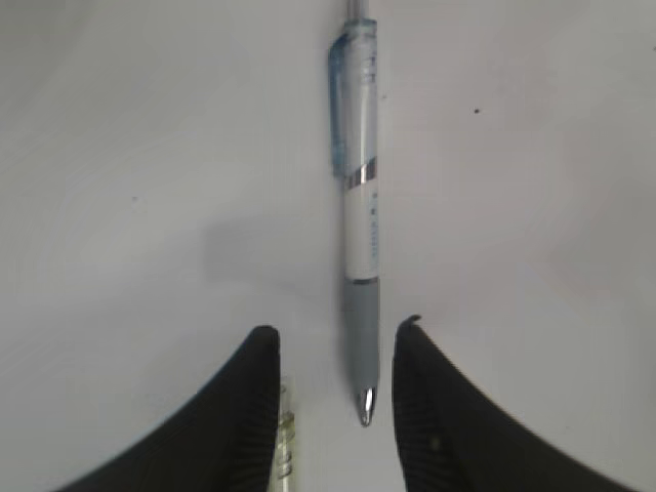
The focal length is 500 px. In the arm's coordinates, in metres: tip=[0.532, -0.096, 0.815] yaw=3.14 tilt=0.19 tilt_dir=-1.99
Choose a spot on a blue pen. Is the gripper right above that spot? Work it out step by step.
Blue pen: at (361, 236)
Going straight down, the gripper lands at: (322, 288)
Offset right in the image ≈ 0.012 m
Offset up in the image ≈ 0.020 m
Image right, in the arm's axes = (cos(yaw), sin(yaw)) = (cos(3.14), sin(3.14)) = (-1.000, 0.002)
Image up, in the arm's axes = (-sin(yaw), cos(yaw)) = (-0.002, -1.000)
Move = offset right · image right + offset up · image up = 0.012 · (-1.000, 0.002) + 0.020 · (-0.002, -1.000) = (-0.012, -0.020) m
Target = tip + move = (0.532, -0.096) + (-0.012, -0.020) = (0.520, -0.116) m
Distance to move = √((-0.012)² + (-0.020)²) = 0.023 m
Lined up (within 0.02 m)? 0.023 ≥ 0.02, so no
